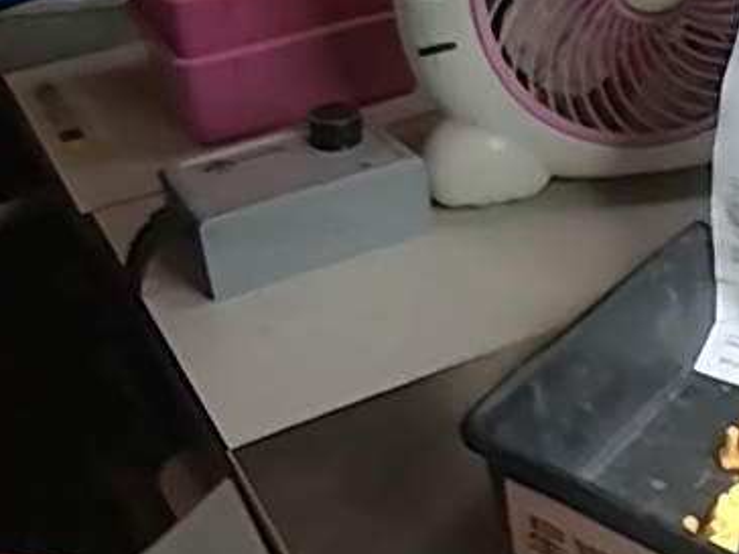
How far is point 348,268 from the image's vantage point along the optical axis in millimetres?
642

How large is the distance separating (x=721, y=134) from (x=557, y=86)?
0.566 feet

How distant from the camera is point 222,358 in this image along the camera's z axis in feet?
2.044

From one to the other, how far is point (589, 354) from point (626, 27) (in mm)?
247

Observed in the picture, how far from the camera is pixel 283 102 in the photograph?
0.788m

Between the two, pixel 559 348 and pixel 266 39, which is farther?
pixel 266 39

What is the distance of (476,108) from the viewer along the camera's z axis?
64.3 cm

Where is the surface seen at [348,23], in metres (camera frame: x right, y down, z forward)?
(-0.014, -0.163, 0.753)

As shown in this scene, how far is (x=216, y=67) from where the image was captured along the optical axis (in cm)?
72.3

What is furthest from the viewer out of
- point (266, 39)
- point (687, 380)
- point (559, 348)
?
point (266, 39)

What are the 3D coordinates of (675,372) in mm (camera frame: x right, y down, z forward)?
(136, 43, 513)

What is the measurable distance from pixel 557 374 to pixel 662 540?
0.329 feet

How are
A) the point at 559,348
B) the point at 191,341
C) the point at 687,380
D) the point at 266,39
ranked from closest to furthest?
the point at 559,348 < the point at 687,380 < the point at 191,341 < the point at 266,39

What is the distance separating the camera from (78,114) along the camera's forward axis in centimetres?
90.2

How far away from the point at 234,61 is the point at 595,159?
0.231 metres

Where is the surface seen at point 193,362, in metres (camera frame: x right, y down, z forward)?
(-0.093, 0.045, 0.619)

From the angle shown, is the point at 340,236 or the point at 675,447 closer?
the point at 675,447

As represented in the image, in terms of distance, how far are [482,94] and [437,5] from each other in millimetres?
55

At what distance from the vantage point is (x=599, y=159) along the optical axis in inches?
26.53

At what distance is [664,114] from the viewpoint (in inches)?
26.34

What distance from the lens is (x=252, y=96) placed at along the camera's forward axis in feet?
2.521

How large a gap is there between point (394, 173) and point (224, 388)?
14.8cm
